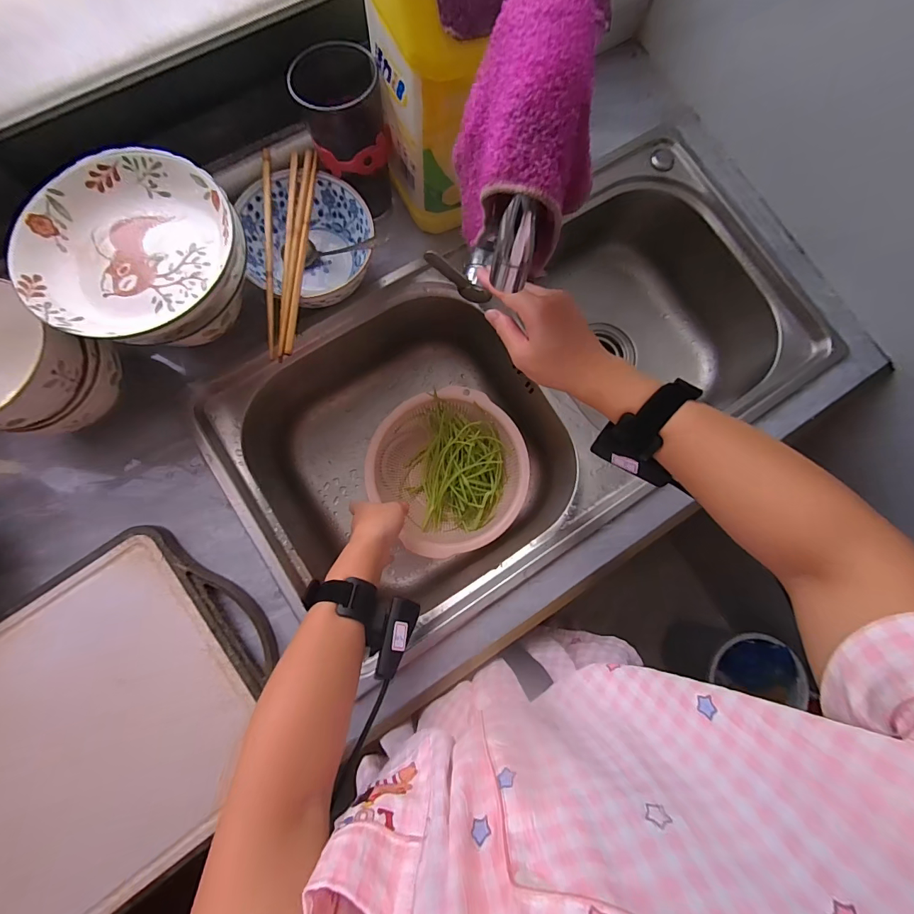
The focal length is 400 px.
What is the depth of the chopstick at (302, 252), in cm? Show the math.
Edge pixels: (312, 151), (289, 355)
Real size ~ 21.4 cm
Size in pixels = sqrt((312 - 289)**2 + (355 - 151)**2) = 205 px
Depth = focal length * real size / size in pixels = 400 * 21.4 / 205 = 41.8 cm
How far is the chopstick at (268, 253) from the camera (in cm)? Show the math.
Edge pixels: (265, 149), (272, 359)
Real size ~ 21.8 cm
Size in pixels = sqrt((272 - 265)**2 + (359 - 149)**2) = 210 px
Depth = focal length * real size / size in pixels = 400 * 21.8 / 210 = 41.5 cm
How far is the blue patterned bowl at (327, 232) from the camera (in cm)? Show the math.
Edge pixels: (319, 171), (318, 308)
Real size ~ 15.6 cm
Size in pixels = sqrt((319 - 318)**2 + (308 - 171)**2) = 137 px
Depth = focal length * real size / size in pixels = 400 * 15.6 / 137 = 45.5 cm
